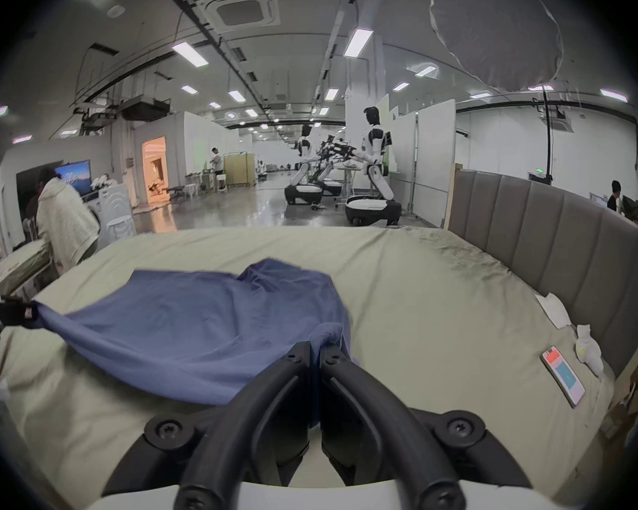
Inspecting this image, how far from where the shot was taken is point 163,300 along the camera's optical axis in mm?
380

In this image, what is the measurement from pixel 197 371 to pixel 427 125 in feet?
11.391

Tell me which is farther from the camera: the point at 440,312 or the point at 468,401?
the point at 440,312

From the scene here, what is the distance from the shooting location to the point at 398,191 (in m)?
3.624

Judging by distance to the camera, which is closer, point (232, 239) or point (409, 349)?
point (409, 349)

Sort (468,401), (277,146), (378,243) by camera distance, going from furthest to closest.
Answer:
(277,146) → (378,243) → (468,401)

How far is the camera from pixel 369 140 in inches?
86.20

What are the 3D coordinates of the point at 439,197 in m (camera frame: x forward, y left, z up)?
(2.417, -1.633, 0.783)

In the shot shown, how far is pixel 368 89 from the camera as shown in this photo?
4677 mm

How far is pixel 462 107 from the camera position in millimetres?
5943

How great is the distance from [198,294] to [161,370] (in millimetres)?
255

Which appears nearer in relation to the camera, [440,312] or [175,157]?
[440,312]

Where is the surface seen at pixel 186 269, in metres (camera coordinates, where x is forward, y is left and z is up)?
(0.555, 0.415, -0.044)

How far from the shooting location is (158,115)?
446.8cm

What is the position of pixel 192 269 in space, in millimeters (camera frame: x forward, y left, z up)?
(557, 391, -45)

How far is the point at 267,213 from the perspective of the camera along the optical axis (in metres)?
3.345

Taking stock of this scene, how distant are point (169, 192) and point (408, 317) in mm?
7835

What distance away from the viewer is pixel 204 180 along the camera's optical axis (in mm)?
6387

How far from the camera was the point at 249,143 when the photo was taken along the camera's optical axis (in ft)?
22.120

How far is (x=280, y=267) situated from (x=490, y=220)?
870 mm

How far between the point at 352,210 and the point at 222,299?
2298 mm

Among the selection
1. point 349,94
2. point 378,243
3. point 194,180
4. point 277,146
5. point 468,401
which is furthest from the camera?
point 277,146

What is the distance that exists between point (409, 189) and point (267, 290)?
346.6cm
